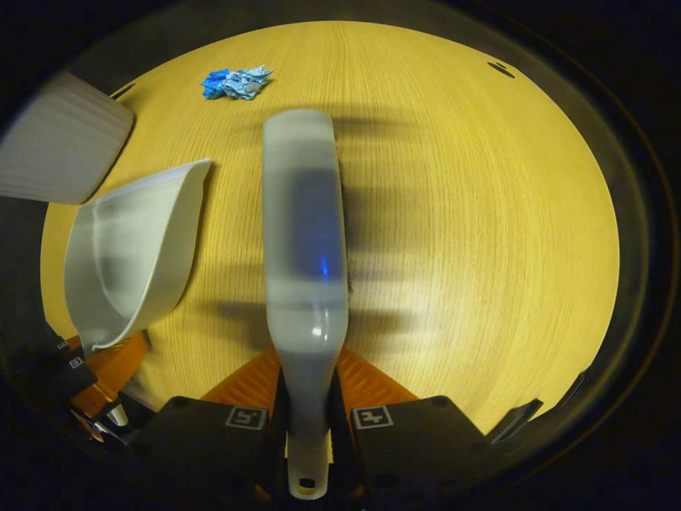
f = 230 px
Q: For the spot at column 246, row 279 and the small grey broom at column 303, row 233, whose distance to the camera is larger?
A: spot at column 246, row 279
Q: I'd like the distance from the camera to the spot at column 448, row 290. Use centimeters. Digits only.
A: 16
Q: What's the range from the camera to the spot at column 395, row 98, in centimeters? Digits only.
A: 16
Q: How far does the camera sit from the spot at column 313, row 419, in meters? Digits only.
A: 0.09
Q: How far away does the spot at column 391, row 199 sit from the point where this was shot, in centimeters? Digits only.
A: 16
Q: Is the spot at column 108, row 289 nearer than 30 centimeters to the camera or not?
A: yep
